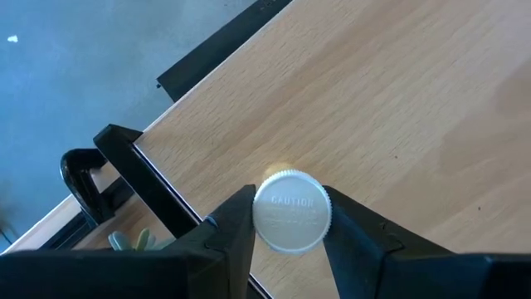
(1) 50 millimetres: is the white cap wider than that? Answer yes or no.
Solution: No
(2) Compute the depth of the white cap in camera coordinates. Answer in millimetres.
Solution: 88 millimetres
